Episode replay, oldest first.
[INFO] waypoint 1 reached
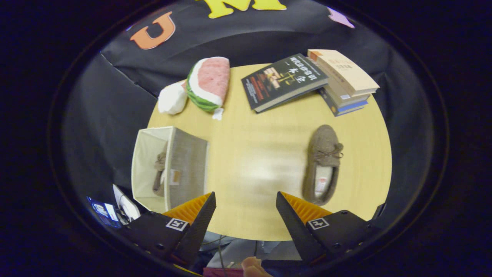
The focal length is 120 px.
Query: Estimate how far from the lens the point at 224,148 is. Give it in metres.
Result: Roughly 0.390 metres
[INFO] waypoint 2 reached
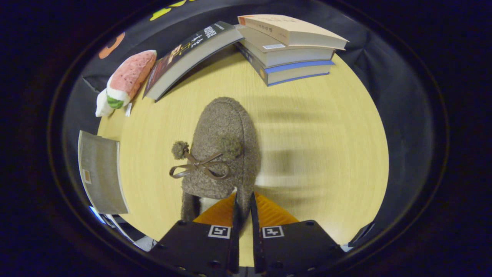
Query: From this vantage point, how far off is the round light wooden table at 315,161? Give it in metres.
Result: Roughly 0.166 metres
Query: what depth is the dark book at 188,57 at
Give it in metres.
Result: Roughly 0.157 metres
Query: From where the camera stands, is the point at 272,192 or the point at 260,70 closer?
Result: The point at 272,192
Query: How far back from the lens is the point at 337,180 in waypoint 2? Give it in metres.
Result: Roughly 0.153 metres
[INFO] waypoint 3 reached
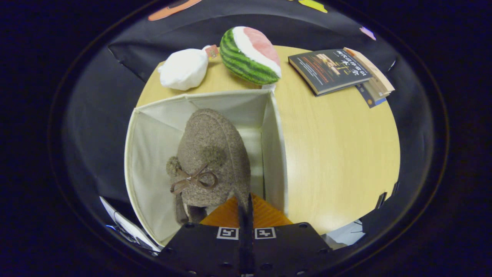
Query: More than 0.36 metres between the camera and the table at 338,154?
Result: No
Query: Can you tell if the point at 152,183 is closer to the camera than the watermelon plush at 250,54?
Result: Yes
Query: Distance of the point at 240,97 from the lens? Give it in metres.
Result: Roughly 0.130 metres
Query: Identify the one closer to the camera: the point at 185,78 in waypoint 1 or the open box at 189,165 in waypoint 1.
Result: The open box at 189,165 in waypoint 1
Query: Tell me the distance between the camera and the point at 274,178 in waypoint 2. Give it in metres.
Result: Roughly 0.166 metres
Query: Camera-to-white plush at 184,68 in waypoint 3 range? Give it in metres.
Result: Roughly 0.230 metres
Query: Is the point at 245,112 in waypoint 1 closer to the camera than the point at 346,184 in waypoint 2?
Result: No
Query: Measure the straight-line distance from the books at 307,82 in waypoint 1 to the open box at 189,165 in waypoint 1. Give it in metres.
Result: Roughly 0.423 metres
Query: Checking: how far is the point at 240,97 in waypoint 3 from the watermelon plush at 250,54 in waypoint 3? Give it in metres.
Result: Roughly 0.175 metres
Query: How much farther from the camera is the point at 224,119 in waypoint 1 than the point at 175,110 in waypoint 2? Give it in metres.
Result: 0.209 metres
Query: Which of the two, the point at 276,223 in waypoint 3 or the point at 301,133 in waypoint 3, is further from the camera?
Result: The point at 301,133 in waypoint 3
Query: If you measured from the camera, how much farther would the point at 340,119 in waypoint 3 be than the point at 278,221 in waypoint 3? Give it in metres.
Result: Roughly 0.206 metres
